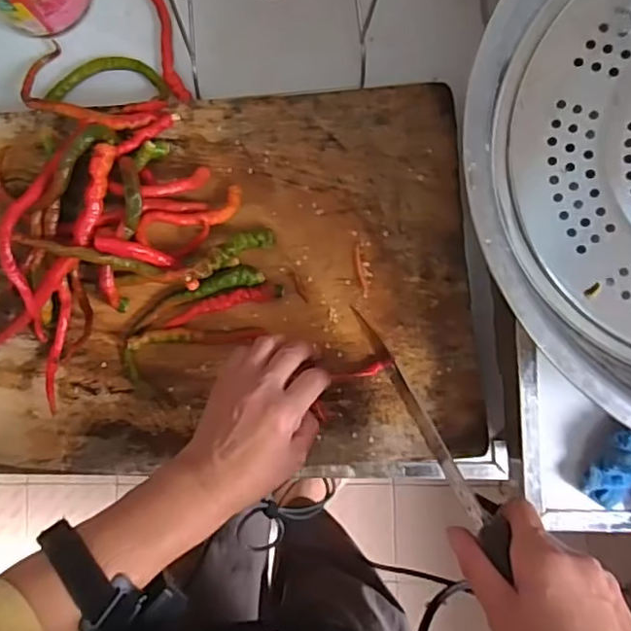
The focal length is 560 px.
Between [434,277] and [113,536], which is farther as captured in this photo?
[434,277]

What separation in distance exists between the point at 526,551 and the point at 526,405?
0.113 m

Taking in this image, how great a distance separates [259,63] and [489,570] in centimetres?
43.2

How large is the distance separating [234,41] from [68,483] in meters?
1.128

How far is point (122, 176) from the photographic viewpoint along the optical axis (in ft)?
1.356

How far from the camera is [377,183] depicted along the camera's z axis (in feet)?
1.551

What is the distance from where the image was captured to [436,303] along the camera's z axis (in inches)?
18.99

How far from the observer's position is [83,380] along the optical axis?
18.53 inches

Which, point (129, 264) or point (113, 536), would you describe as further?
point (129, 264)

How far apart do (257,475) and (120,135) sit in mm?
288

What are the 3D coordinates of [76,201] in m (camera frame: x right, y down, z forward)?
(-0.200, -0.094, 0.436)

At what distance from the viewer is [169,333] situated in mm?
466

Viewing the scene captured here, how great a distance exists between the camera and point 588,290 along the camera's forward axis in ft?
1.304

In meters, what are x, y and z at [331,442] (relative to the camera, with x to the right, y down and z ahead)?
(0.009, 0.101, 0.487)

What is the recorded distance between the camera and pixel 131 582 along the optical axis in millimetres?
370

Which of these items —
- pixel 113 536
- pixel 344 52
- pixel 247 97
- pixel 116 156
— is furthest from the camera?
pixel 344 52

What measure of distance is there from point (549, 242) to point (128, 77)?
16.28 inches

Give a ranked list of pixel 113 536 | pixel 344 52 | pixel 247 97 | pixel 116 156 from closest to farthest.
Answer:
pixel 113 536, pixel 116 156, pixel 247 97, pixel 344 52

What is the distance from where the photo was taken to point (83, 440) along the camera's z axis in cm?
47.3

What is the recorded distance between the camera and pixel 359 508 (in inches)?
50.96

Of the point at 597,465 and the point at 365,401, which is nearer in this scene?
the point at 597,465

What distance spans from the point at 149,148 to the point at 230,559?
1.714ft

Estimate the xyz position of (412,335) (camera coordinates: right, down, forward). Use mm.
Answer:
(77, 13, 484)
